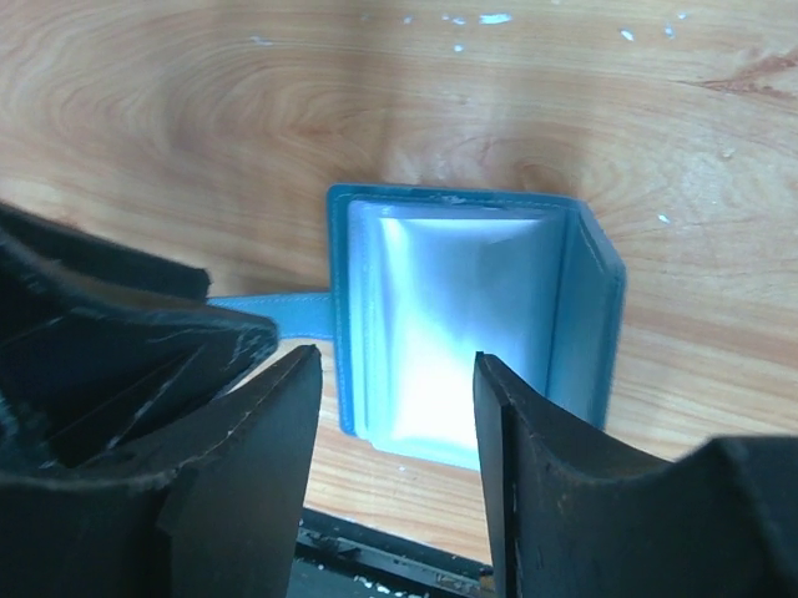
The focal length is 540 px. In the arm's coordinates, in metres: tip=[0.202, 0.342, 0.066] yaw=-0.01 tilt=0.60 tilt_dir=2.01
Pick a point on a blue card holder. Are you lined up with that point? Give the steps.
Blue card holder: pixel (474, 270)
Spot straight below the gripper: (426, 319)
Gap right in the picture ≈ 0.016 m
Gap up in the picture ≈ 0.018 m
Picture right, in the arm's axes = (cos(yaw), sin(yaw)) = (cos(-0.01), sin(-0.01)) = (1.000, -0.010)
Picture up, in the arm's axes = (-sin(yaw), cos(yaw)) = (0.010, 1.000)
Move = gap right × picture right + gap up × picture up = 0.016 × (1.000, -0.010) + 0.018 × (0.010, 1.000) = (0.016, 0.018) m
New position = tip + move = (0.202, 0.342) + (0.016, 0.018) = (0.218, 0.360) m
Distance to move = √(0.016² + 0.018²) = 0.024 m
Lined up (within 0.02 m)? 0.024 ≥ 0.02, so no
